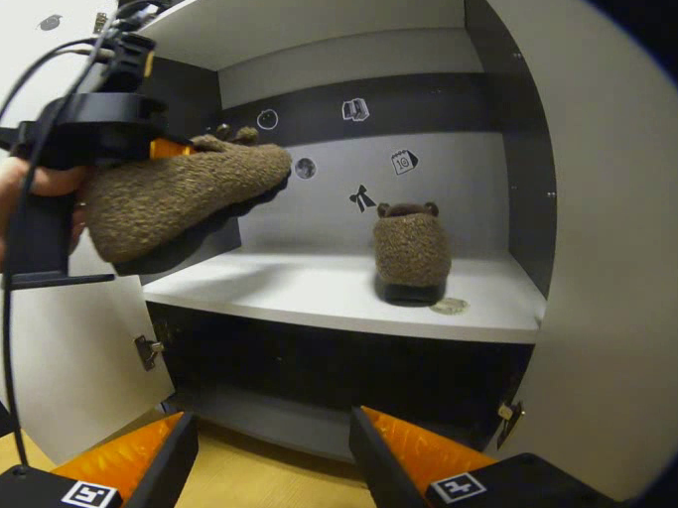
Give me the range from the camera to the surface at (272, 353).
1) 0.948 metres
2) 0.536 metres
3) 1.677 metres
2)
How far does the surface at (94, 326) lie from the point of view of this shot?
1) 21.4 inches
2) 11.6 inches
2)
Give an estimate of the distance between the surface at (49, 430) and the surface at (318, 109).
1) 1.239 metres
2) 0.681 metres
2)
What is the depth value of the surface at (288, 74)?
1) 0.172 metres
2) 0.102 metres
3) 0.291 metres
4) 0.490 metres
4)
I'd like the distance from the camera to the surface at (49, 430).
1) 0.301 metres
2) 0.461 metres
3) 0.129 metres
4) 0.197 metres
4)
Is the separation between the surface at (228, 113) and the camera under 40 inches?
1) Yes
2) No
1)
